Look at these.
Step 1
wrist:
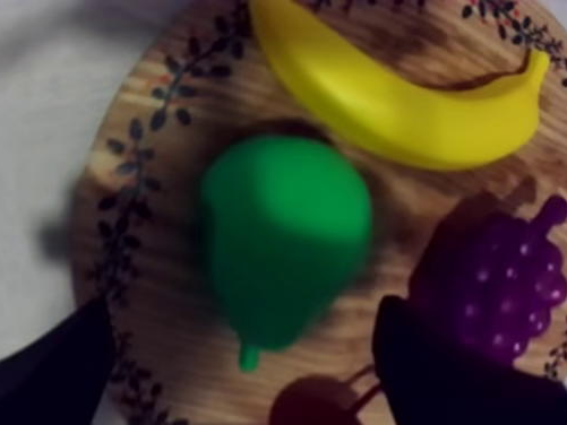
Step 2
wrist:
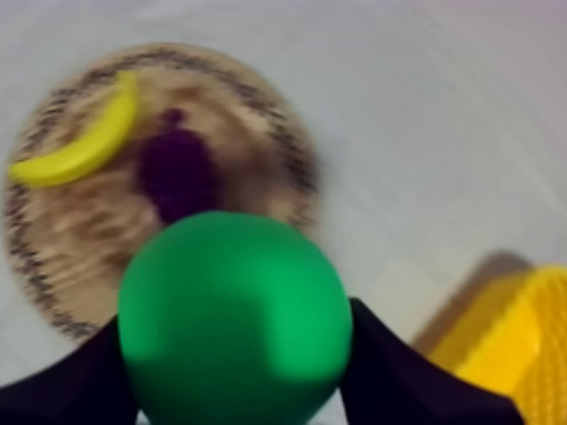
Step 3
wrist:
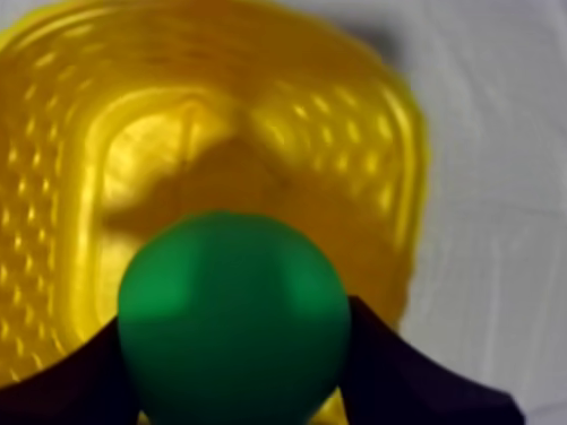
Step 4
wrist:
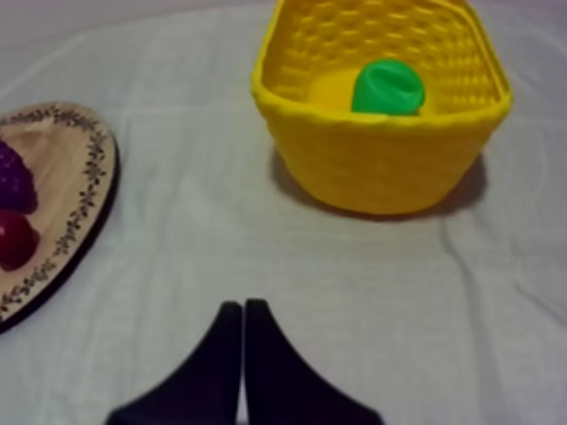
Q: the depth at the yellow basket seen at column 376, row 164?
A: 277 mm
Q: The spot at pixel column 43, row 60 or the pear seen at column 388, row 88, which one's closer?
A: the pear seen at column 388, row 88
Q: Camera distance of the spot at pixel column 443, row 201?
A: 340 mm
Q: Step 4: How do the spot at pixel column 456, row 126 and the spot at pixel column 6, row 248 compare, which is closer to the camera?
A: the spot at pixel column 456, row 126
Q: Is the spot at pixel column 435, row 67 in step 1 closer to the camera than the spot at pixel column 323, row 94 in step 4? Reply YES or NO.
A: YES
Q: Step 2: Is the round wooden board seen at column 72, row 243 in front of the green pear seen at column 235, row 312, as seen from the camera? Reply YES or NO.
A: NO
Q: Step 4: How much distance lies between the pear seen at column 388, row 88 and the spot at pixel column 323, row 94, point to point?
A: 90 mm
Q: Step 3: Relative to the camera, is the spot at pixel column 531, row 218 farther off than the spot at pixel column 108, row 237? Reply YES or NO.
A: YES
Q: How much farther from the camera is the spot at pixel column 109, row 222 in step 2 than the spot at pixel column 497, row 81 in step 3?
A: 116 mm
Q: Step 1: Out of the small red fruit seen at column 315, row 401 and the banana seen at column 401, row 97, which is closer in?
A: the banana
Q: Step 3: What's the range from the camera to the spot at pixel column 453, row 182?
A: 268 mm
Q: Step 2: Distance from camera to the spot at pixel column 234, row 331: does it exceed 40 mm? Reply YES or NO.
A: YES
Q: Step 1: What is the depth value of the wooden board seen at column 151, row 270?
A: 173 mm
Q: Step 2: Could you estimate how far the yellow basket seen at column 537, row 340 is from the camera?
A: 434 mm
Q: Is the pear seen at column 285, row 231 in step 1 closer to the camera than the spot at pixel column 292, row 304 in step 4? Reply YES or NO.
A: YES
